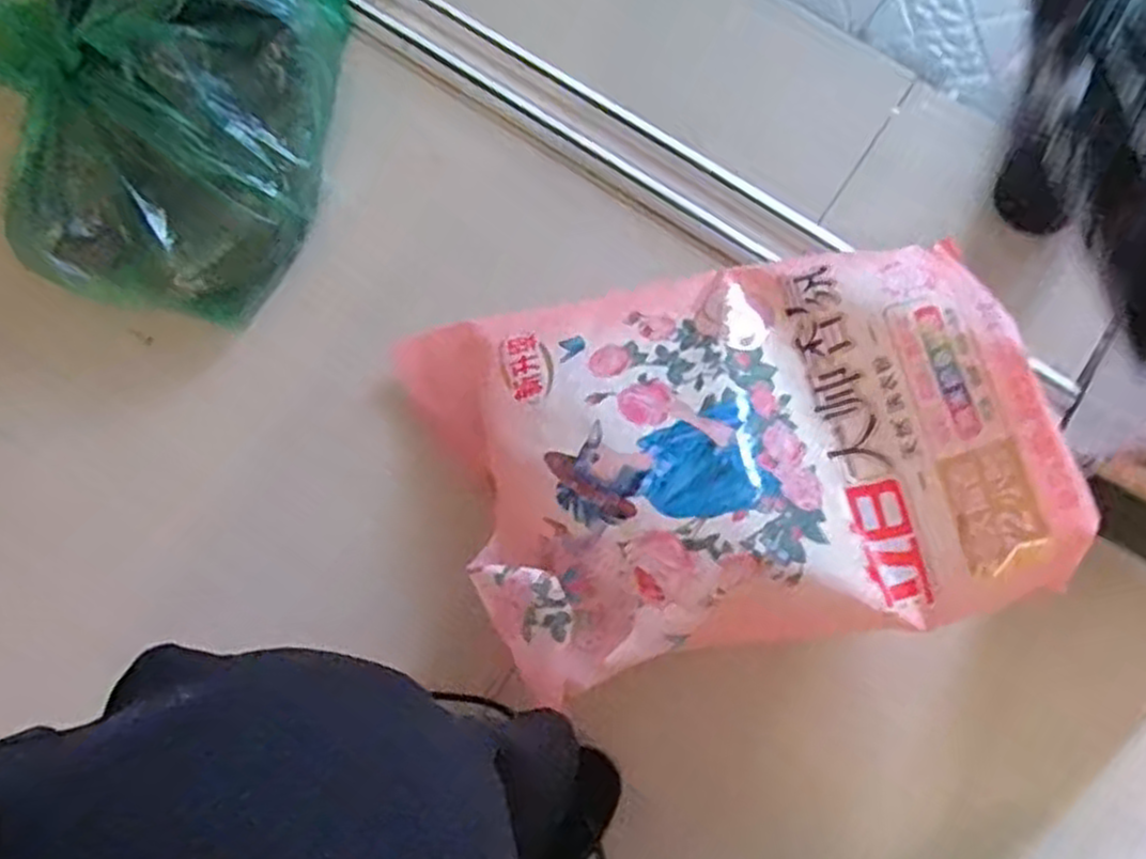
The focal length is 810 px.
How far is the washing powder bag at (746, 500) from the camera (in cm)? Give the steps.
Edge pixels: (468, 572), (1069, 451)
Actual size ≈ 40.1 cm
Size in the image = √((1069 - 468)² + (572 - 451)²) = 613 px
Distance = focal length × actual size / size in the image = 810 × 40.1 / 613 = 53.0 cm
